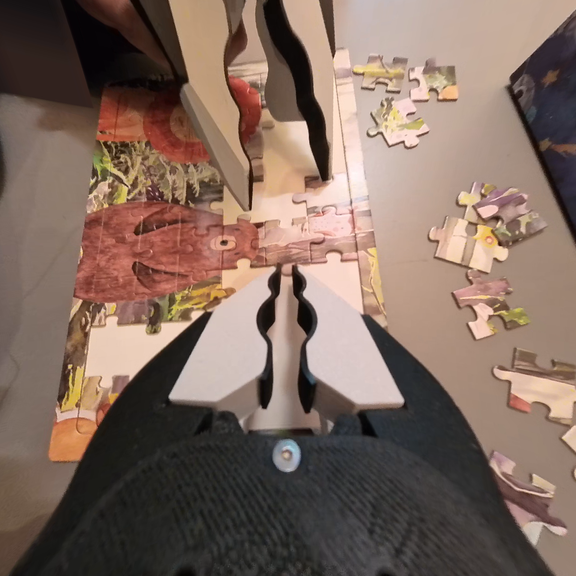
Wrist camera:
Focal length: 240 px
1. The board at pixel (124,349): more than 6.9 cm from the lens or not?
Yep.
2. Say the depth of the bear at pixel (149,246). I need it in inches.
7.0 in.
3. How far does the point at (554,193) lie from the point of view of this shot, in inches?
6.4 in.
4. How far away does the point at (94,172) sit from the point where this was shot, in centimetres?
19.8 cm.
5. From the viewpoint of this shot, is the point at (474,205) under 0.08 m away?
Nope.
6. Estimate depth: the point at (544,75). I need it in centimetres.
16.1 cm.
